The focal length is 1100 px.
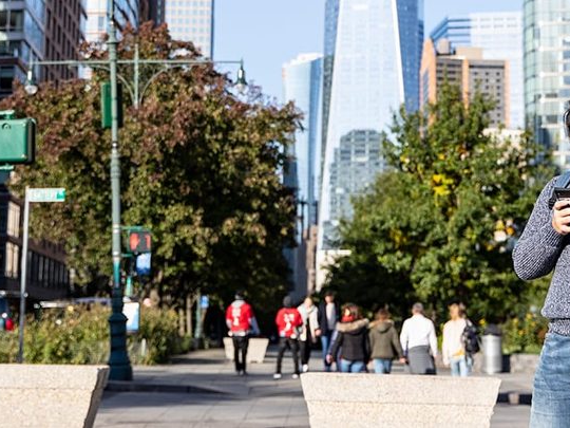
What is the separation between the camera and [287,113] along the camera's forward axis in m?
36.3

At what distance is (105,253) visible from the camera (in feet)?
117

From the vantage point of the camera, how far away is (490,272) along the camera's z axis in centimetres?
3331

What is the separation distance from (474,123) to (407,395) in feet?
90.6

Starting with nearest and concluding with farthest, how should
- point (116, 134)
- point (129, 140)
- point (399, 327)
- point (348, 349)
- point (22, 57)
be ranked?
point (348, 349), point (116, 134), point (129, 140), point (399, 327), point (22, 57)

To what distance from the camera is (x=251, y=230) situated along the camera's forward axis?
112 ft

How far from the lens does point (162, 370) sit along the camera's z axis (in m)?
24.2

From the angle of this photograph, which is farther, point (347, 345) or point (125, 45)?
point (125, 45)

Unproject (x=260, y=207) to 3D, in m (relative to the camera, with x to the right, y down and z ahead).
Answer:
(-0.81, -0.21, 35.82)

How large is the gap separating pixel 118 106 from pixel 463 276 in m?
16.5

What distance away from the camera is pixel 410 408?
7484mm

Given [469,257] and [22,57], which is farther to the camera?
[22,57]

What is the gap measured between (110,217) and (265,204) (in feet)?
16.5

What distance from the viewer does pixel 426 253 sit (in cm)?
3389

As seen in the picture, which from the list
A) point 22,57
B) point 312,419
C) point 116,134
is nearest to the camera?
point 312,419

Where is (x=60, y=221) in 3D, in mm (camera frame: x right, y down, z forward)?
(-7281, 240, 35723)

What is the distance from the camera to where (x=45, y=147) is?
107 feet

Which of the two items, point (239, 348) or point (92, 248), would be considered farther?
point (92, 248)

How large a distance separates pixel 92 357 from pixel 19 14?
199 ft

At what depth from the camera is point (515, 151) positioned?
114ft

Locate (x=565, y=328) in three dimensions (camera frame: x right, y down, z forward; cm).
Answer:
(91, 37, 356)

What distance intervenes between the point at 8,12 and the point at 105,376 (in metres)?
74.1

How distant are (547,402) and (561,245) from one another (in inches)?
20.2
